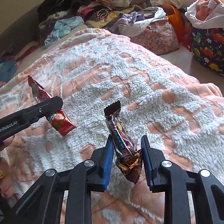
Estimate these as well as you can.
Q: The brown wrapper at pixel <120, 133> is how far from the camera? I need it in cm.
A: 11.0 cm or so.
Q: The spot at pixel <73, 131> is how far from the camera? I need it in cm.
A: 18.0 cm or so.
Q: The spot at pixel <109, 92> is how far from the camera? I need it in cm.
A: 19.4 cm or so.
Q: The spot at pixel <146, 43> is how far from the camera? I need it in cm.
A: 100.4 cm or so.
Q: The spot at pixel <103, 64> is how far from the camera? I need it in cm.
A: 24.6 cm or so.
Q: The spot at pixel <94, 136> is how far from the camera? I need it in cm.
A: 16.4 cm or so.
